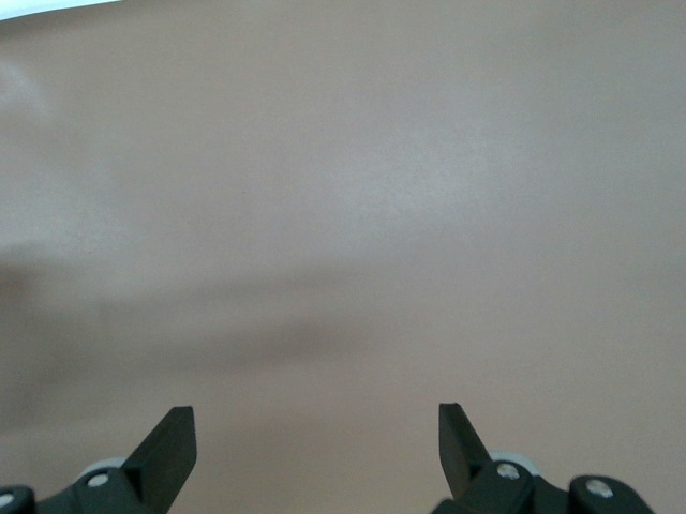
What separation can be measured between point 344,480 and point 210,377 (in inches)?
10.22

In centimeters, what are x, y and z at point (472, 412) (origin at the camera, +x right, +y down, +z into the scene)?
(19.0, 23.2, 62.1)

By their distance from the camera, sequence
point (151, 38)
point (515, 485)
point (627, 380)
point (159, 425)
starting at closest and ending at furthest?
point (515, 485), point (159, 425), point (151, 38), point (627, 380)

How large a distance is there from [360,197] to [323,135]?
0.102 meters

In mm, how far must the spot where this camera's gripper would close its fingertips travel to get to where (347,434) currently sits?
508

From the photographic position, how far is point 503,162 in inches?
22.86

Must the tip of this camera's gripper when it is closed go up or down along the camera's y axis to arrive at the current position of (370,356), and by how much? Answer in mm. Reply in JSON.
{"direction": "down", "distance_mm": 84}

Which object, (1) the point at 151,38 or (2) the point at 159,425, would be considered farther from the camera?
(1) the point at 151,38

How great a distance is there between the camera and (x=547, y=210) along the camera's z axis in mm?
586

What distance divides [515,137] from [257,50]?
378mm

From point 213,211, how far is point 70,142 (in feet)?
0.750

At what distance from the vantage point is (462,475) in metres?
0.120

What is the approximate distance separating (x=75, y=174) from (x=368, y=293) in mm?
458

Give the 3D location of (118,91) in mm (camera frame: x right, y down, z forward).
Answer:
(-322, -237, 582)

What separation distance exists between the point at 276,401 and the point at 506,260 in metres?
0.398

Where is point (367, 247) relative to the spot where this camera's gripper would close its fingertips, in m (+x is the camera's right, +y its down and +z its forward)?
(0.042, -0.075, 0.434)

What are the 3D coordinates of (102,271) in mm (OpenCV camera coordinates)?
(-360, 19, 609)

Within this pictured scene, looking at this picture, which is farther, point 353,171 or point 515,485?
point 353,171

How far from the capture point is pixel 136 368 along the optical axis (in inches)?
24.56

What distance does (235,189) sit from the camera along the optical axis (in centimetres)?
59.3

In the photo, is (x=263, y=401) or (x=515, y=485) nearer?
(x=515, y=485)

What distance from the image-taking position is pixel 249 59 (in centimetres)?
57.4

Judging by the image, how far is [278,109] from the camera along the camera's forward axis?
0.580m

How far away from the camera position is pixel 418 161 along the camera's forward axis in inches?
22.96

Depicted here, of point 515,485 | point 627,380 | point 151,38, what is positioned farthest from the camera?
point 627,380

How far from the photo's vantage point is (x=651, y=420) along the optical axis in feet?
2.019

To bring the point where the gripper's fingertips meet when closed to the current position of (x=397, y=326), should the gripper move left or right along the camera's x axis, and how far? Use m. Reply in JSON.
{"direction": "right", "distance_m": 0.086}
